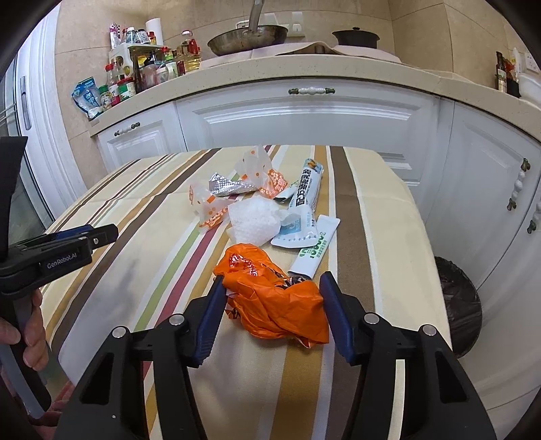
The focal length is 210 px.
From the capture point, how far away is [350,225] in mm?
205

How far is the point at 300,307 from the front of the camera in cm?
10.2

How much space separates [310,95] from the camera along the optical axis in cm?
45.4

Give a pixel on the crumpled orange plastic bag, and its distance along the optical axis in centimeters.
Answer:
[275,299], 10.3 centimeters

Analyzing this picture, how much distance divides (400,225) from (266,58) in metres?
0.474

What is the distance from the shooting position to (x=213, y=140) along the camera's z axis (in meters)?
0.559

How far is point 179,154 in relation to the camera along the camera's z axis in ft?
1.629

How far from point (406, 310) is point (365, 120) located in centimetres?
52.6

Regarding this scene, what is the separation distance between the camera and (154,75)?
19.35 inches

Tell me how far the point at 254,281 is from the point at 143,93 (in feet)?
2.143

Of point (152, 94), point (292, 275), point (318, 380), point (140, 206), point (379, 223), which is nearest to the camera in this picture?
point (318, 380)

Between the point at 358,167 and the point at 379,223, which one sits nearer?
the point at 379,223

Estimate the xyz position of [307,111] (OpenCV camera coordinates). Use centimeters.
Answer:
(9.1, -30.7, 48.4)

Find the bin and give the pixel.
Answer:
(456, 304)

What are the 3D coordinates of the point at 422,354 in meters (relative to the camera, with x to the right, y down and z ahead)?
(0.054, 0.046, 0.049)

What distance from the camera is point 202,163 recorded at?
40.3 cm

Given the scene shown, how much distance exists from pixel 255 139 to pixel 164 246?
17.21 inches

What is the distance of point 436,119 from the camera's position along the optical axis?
424 mm

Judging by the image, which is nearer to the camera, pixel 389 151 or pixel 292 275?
pixel 292 275
